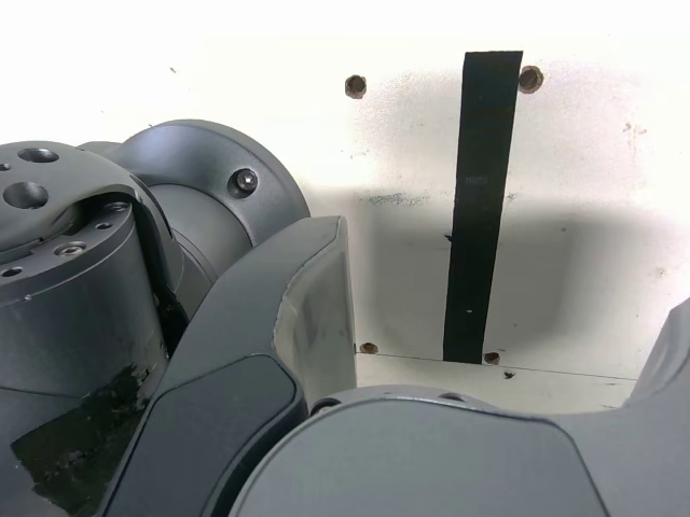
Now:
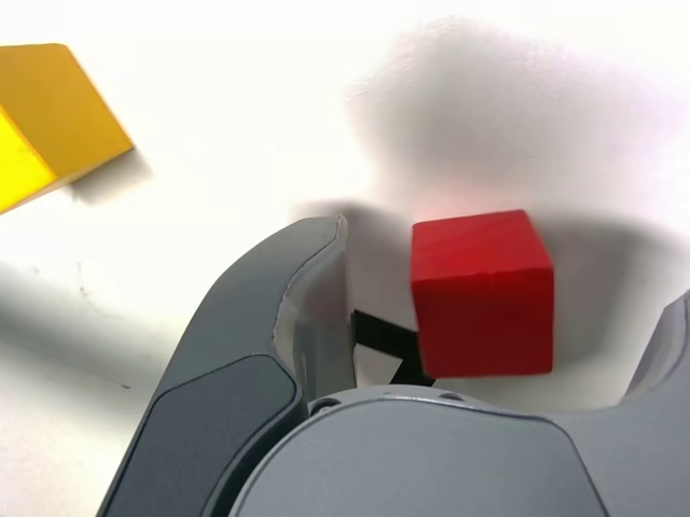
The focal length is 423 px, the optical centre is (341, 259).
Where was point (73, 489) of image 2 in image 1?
out of view
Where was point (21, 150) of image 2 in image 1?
out of view
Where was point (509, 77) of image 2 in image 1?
out of view
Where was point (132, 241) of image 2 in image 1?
out of view
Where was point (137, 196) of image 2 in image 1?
out of view
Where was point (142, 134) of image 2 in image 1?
out of view
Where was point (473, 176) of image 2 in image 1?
out of view
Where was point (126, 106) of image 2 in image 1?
out of view
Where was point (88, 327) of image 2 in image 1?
out of view
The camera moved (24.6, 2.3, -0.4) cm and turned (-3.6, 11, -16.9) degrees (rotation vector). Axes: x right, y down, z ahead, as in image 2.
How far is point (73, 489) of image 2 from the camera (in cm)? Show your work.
Same point in image 1: out of view, so can't triangulate
Estimated depth ≈ 31.7 cm
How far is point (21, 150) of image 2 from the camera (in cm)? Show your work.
Same point in image 1: out of view, so can't triangulate
Estimated depth ≈ 12.3 cm
